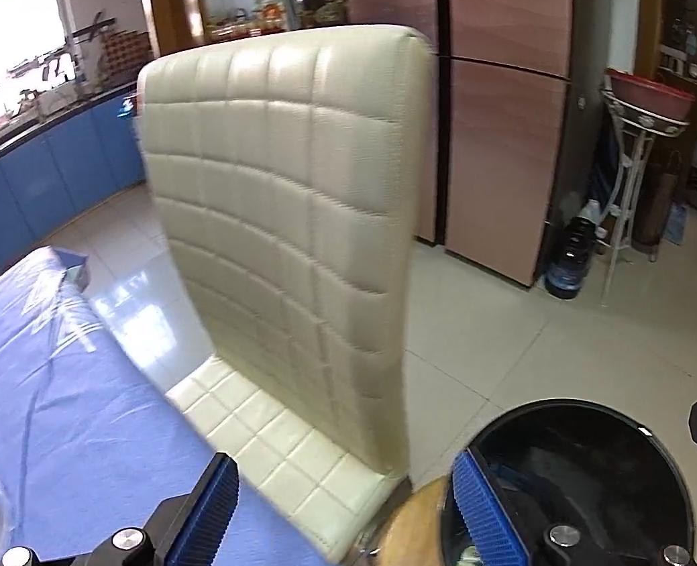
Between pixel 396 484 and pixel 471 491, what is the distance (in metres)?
0.489

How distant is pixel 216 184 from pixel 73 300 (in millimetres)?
200

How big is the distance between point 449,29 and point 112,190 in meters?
2.603

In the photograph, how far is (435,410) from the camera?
1.103 m

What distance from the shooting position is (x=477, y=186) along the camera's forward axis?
54.77 inches

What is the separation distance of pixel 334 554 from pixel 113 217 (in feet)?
8.771

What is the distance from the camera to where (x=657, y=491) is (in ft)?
0.809

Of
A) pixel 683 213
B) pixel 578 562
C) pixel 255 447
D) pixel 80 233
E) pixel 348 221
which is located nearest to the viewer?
pixel 578 562

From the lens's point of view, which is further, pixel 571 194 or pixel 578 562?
pixel 571 194

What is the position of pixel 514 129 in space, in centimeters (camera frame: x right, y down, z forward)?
(51.6, -50.5, 117.5)

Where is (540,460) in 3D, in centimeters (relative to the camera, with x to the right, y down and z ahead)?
(17.5, 15.4, 31.8)

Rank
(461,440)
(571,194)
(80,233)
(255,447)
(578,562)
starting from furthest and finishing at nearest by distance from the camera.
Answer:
(80,233), (571,194), (461,440), (255,447), (578,562)

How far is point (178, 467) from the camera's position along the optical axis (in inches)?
8.61

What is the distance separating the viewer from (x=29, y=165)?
2.129 m

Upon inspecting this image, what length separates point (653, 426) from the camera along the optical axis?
96.1 cm

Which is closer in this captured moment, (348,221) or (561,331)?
(348,221)

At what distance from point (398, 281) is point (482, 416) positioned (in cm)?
90.7

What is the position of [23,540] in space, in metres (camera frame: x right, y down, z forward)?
(-0.219, 0.157, 0.167)

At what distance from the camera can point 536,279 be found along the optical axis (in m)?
1.473

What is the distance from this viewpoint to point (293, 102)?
0.296 m

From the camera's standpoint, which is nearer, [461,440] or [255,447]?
[255,447]

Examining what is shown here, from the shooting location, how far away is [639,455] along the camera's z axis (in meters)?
0.271

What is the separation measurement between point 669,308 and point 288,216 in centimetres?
172.5
